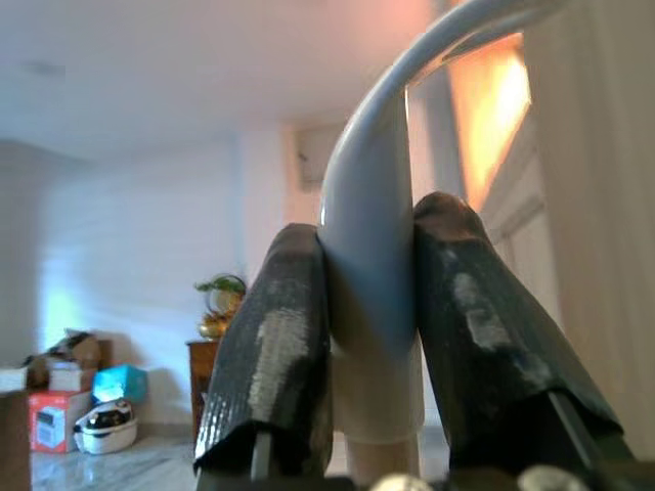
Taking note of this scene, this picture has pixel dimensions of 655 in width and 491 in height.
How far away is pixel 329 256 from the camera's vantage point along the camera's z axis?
82 mm

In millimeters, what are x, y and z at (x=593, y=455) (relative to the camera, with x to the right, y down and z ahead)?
(47, 38, 73)

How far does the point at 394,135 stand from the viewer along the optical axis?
0.257ft

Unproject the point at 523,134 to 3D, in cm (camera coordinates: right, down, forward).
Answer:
(33.5, -17.9, 70.8)

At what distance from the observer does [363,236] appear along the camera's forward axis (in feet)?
0.258

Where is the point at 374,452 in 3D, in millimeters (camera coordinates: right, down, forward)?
(11, 48, 94)

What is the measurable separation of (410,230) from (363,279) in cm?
1.3

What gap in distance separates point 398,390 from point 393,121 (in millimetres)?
56

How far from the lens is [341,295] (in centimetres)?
8.3

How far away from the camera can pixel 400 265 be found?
81 millimetres

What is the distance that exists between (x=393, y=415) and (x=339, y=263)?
3.7 cm

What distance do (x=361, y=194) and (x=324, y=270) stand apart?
0.65 inches

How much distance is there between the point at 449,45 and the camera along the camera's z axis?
6.8 centimetres

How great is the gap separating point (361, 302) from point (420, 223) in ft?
0.064

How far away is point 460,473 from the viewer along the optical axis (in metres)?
0.098

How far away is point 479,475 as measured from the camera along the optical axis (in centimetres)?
9.5

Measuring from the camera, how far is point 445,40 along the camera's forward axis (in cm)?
6.7

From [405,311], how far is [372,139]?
0.034 m
